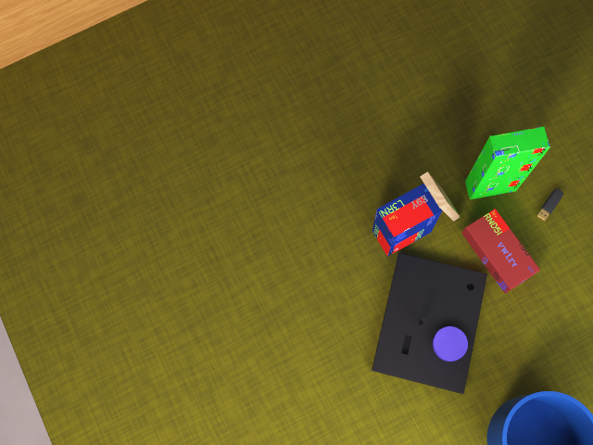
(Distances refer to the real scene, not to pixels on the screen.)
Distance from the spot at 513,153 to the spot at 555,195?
182 mm
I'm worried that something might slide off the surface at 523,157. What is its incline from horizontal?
90°
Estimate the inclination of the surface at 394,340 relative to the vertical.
90°
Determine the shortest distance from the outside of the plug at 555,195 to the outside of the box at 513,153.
39 mm
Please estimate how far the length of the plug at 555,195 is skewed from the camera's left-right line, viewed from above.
53°
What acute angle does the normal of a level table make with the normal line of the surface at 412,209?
0°
